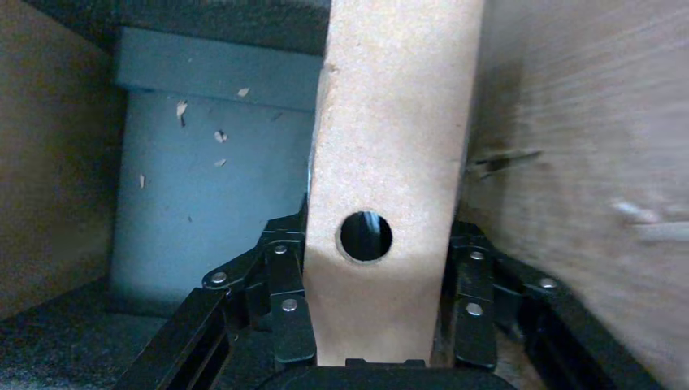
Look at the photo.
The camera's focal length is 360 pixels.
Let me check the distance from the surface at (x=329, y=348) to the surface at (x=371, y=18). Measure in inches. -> ~4.4 in.
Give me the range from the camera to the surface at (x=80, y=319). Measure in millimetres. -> ~249 mm.
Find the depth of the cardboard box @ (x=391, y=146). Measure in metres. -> ~0.117 m.
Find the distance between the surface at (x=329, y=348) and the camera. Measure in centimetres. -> ~12.6 cm.
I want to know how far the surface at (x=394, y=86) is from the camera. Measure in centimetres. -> ~11.5 cm.
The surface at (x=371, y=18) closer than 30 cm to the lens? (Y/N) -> Y.
